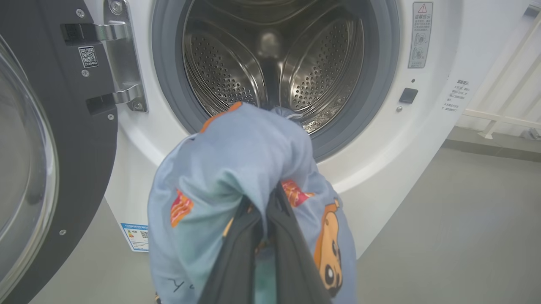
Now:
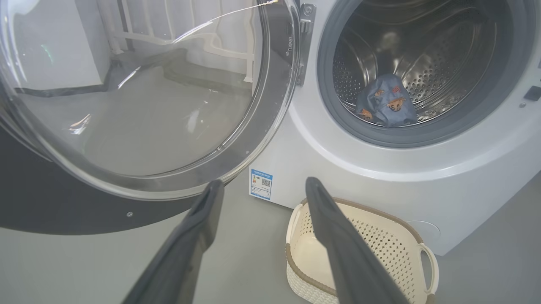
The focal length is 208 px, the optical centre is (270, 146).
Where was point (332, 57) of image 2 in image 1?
[175, 69]
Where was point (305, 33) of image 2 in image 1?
[119, 41]
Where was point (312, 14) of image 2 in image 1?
[123, 13]
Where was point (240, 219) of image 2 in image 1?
[120, 291]
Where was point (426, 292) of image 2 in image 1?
out of view
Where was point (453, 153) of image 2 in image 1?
[343, 165]
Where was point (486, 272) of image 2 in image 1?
[396, 263]
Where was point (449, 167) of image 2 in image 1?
[343, 180]
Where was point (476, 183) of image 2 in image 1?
[371, 192]
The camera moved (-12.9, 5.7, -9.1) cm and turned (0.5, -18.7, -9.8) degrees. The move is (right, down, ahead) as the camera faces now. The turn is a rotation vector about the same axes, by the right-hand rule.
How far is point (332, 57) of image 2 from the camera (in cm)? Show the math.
Match in image 1: (175, 69)
Lens distortion: small
Corrected for the turn = (175, 69) rotated by (-0.5, 18.7, 9.8) degrees = (261, 69)
Parallax in x = 261 - 332 = -71 px
Pixels from centre = 261 - 270 = -9 px
Depth = (focal length * move right - pixels from centre * move ahead) / parallax = (208 * (-12.9) - (-9) * (-9.1)) / (-71) = (-2683.2 - 81.9) / (-71) = -2765.1 / (-71) = 38.9 cm
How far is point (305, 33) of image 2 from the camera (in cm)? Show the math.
Match in image 1: (119, 41)
Lens distortion: small
Corrected for the turn = (119, 41) rotated by (-0.5, 18.7, 9.8) degrees = (221, 43)
Parallax in x = 221 - 305 = -84 px
Pixels from centre = 221 - 270 = -49 px
Depth = (focal length * move right - pixels from centre * move ahead) / parallax = (208 * (-12.9) - (-49) * (-9.1)) / (-84) = (-2683.2 - 445.9) / (-84) = -3129.1 / (-84) = 37.3 cm
